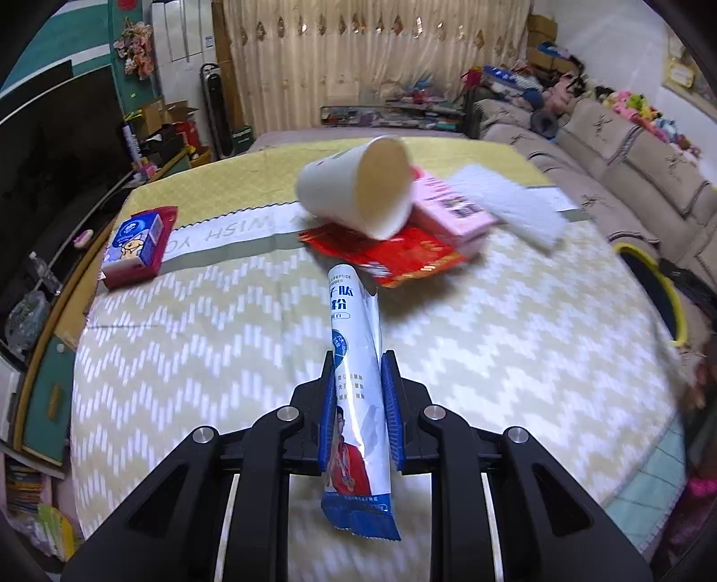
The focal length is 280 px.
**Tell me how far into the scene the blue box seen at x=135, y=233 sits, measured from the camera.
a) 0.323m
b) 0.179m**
b

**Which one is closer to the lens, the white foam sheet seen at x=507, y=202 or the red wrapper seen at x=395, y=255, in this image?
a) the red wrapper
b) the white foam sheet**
a

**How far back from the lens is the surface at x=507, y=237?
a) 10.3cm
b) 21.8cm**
b

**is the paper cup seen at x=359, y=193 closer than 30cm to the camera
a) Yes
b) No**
a

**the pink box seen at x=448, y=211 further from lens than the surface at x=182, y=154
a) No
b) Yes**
a

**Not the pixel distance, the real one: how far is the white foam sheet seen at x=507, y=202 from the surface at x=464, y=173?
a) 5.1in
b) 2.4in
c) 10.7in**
b

